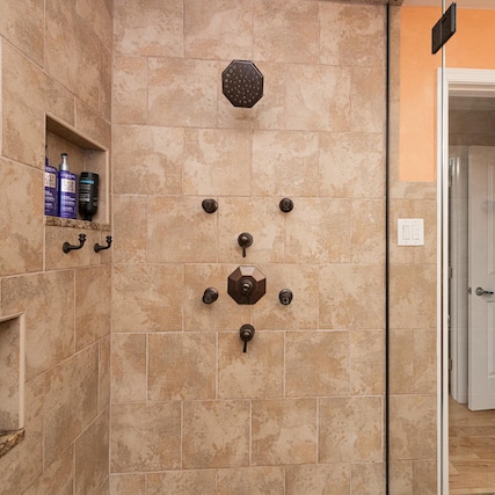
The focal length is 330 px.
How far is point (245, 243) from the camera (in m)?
1.427
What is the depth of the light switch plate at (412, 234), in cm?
140.8
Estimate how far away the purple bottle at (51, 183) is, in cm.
105.3
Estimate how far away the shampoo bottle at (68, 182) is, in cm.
112.3
